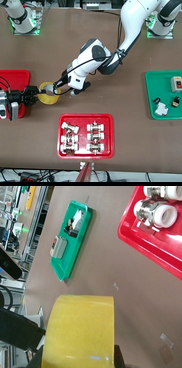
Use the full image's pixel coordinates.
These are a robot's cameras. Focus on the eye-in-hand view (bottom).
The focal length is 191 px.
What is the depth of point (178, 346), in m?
0.33
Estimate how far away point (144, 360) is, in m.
0.40
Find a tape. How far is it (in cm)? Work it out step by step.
Location: (77, 335)
Endpoints: (42, 349), (113, 349)
Size in the image = 113 - 42 = 71 px
Physical size ≈ 5.1 cm
Distance from the camera = focal length · physical size / size in the image = 191 · 5.1 / 71 = 13.7 cm
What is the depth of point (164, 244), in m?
0.40
